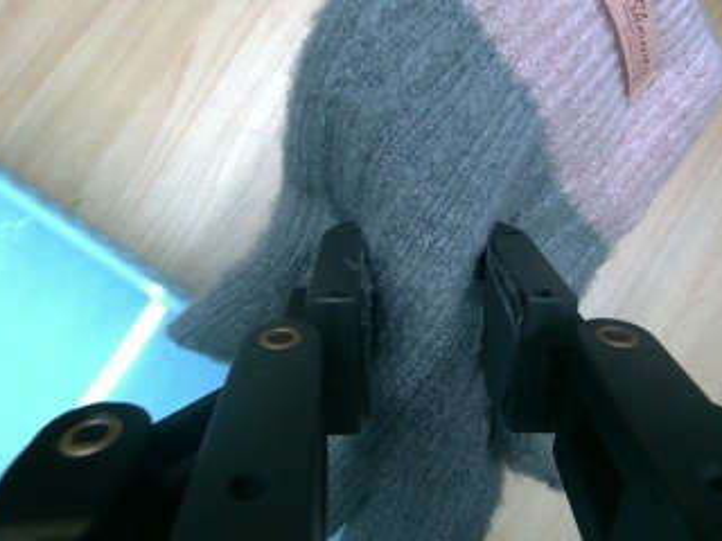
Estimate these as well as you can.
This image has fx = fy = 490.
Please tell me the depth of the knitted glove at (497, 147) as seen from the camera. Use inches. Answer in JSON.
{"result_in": 4.1}

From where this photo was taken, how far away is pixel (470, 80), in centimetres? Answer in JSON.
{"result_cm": 10.2}

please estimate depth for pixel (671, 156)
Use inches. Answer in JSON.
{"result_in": 5.0}

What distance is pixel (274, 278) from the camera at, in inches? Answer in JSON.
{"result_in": 5.8}

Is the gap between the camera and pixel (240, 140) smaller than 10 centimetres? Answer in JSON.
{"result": false}

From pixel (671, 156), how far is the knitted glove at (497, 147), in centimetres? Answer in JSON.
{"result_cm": 5.9}

